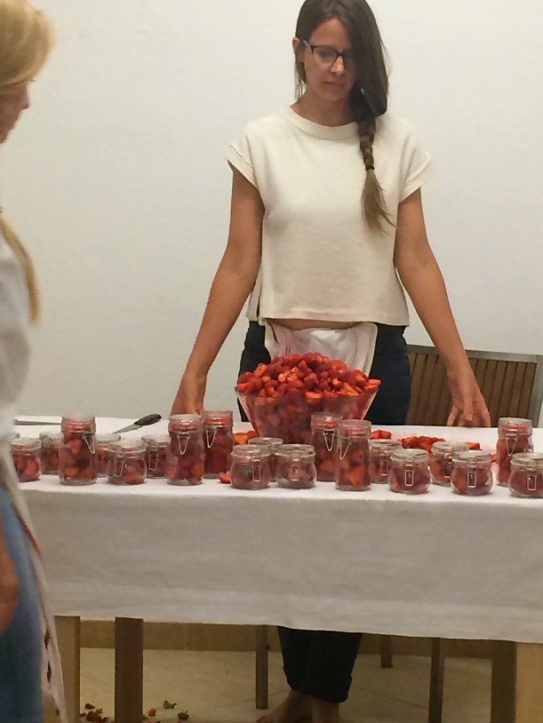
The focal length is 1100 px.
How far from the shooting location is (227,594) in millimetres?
1390

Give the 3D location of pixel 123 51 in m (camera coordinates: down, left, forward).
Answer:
(-0.64, 0.30, 2.27)

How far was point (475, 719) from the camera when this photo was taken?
220 centimetres

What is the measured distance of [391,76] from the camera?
2.34 m

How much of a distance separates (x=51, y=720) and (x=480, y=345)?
1.37 metres

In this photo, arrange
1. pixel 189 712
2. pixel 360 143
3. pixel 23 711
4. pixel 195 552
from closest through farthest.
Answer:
1. pixel 23 711
2. pixel 195 552
3. pixel 360 143
4. pixel 189 712

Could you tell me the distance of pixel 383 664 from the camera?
246cm

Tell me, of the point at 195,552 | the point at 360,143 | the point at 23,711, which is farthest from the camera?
the point at 360,143

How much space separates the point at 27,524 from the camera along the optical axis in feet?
3.63

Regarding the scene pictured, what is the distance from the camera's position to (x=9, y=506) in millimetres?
1064

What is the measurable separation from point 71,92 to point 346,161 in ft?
2.44

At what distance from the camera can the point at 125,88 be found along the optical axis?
2285mm

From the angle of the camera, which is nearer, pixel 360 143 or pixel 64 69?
pixel 360 143

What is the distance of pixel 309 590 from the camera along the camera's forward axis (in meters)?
1.38

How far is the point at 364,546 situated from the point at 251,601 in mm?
159

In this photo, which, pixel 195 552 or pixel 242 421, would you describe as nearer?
pixel 195 552

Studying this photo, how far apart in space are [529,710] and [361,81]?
100 cm

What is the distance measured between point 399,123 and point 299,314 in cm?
37

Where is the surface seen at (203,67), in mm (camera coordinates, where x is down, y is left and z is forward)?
(-619, 142, 2308)

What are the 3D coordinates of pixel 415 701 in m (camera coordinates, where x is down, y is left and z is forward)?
(0.70, -0.29, 2.28)

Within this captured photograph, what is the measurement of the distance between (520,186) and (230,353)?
722mm

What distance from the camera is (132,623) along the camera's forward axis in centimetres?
188

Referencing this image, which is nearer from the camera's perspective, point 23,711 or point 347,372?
point 23,711
